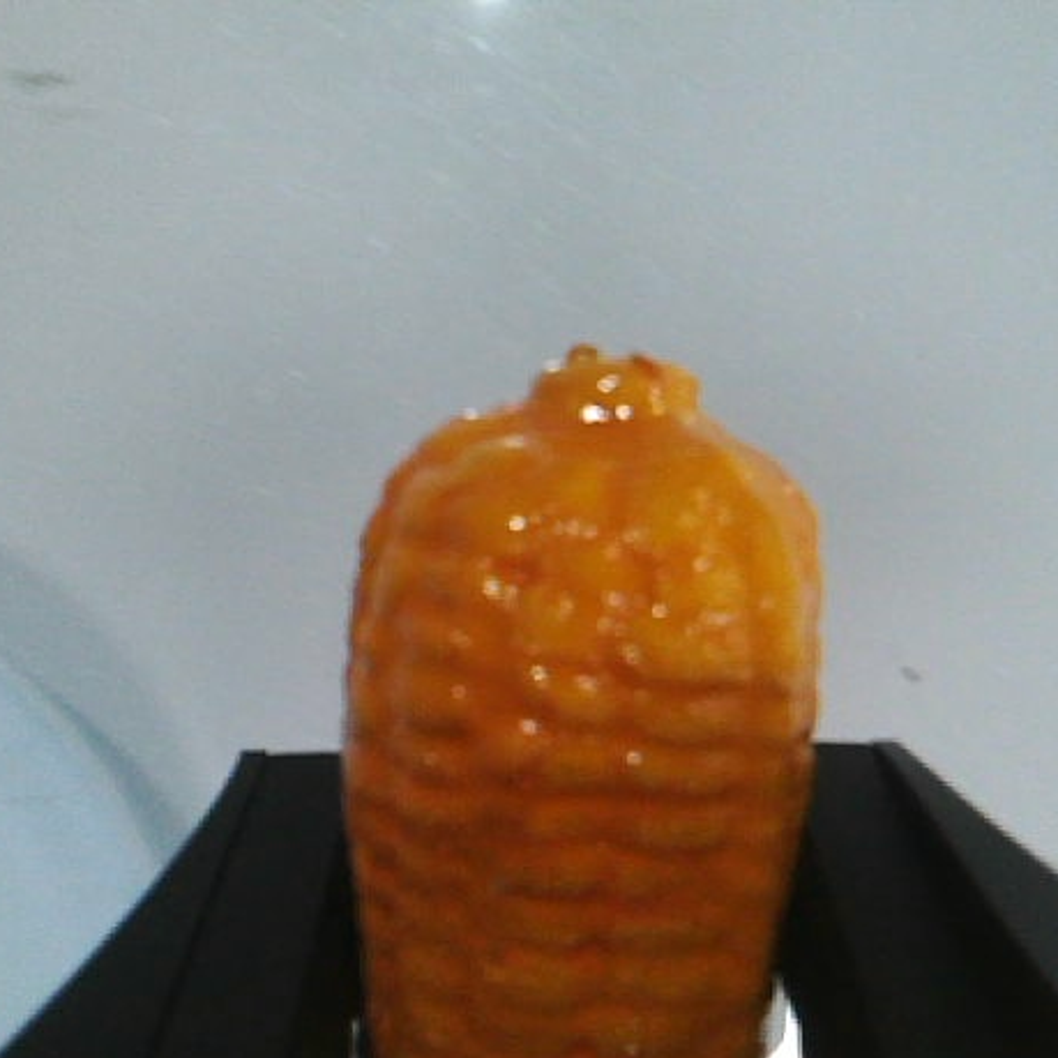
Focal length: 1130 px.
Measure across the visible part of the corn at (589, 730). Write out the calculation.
True span ≈ 4.0 cm
Edges: (348, 719), (809, 741)
Span in the image = sqrt((809 - 348)^2 + (741 - 719)^2) = 462 px
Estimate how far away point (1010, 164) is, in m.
0.211
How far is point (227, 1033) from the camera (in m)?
0.076
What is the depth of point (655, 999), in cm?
8.9
